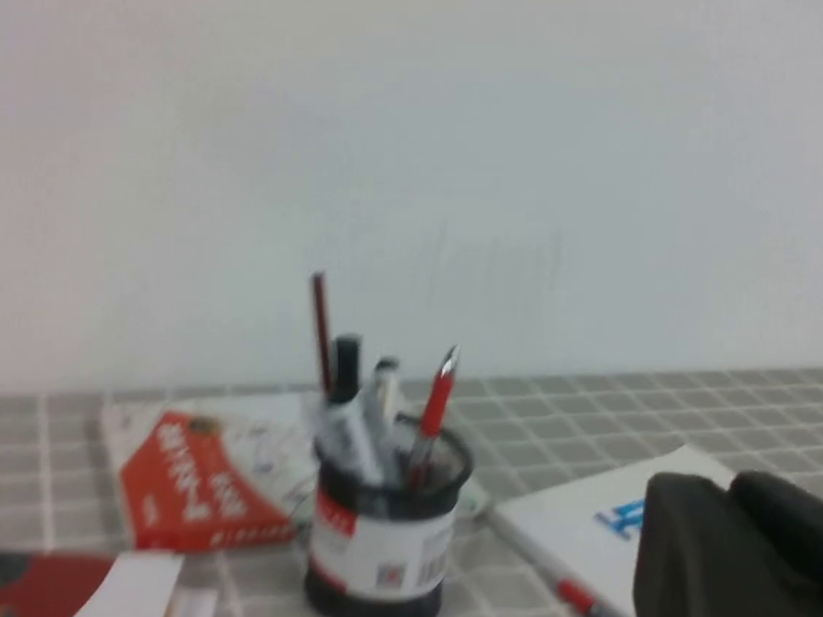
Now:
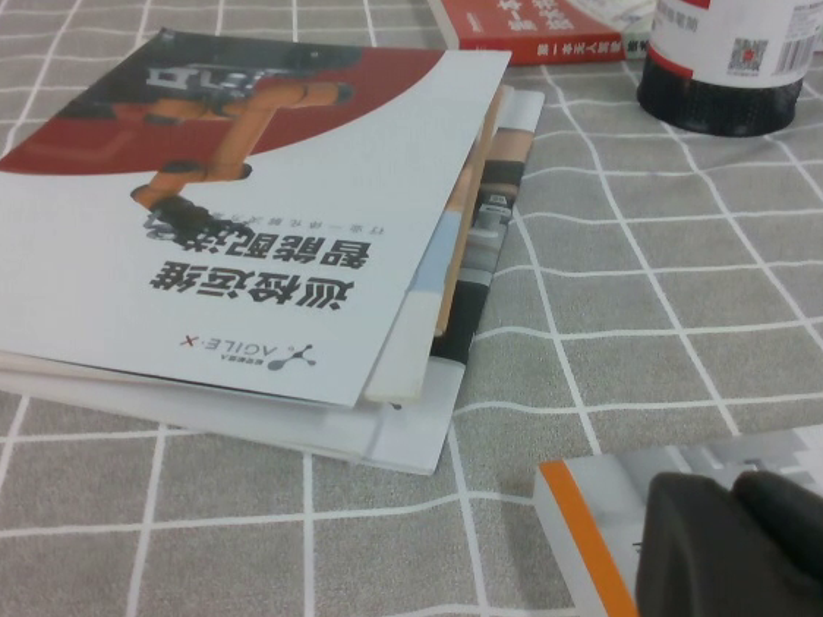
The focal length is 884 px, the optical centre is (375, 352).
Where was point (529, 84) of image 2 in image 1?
[203, 577]
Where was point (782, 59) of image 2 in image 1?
[421, 575]
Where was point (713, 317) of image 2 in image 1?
out of view
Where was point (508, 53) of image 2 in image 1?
[181, 557]
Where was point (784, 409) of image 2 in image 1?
out of view
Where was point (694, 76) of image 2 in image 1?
[348, 590]
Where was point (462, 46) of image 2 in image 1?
[137, 543]
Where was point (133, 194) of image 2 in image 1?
out of view
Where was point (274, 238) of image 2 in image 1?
out of view
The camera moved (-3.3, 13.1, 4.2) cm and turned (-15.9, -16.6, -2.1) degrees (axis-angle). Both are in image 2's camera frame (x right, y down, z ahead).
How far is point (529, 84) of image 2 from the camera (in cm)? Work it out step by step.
Same point in image 1: (203, 577)
Lens distortion: small
Without the rotation = (203, 577) rotated by (15.9, 16.6, 2.1) degrees = (461, 323)
Disparity in y = 323 - 84 = 239 px
Pixels from centre = 323 - 352 = -29 px
Depth = (focal length * move down - pixels from centre * move ahead) / disparity = (884 * 13.1 - (-29) * 4.2) / 239 = (11580.4 - (-121.8)) / 239 = 11702.2 / 239 = 49.0 cm
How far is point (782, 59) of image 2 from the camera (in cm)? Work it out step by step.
Same point in image 1: (421, 575)
Lens distortion: small
Without the rotation = (421, 575) rotated by (15.9, 16.6, 2.1) degrees = (681, 335)
Disparity in y = 335 - 59 = 276 px
Pixels from centre = 335 - 352 = -17 px
Depth = (focal length * move down - pixels from centre * move ahead) / disparity = (884 * 13.1 - (-17) * 4.2) / 276 = (11580.4 - (-71.4)) / 276 = 11651.8 / 276 = 42.2 cm
